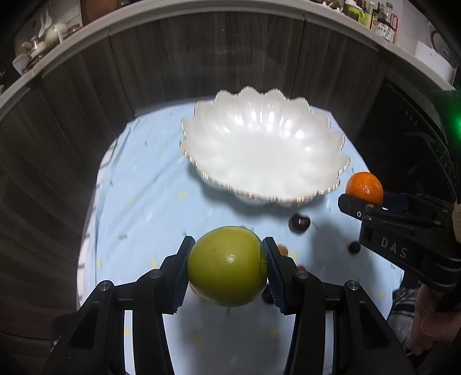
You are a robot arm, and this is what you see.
- Of the green apple located at x=227, y=265 and the white scalloped bowl located at x=265, y=150, which sits deeper in the scene?
A. the green apple B. the white scalloped bowl
- B
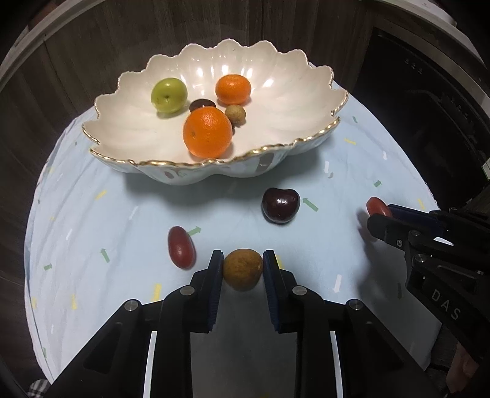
- Of the small tan longan located at x=235, y=114 and the dark cherry located at x=280, y=205, which sits deeper in the scene?
A. the small tan longan B. the dark cherry
- A
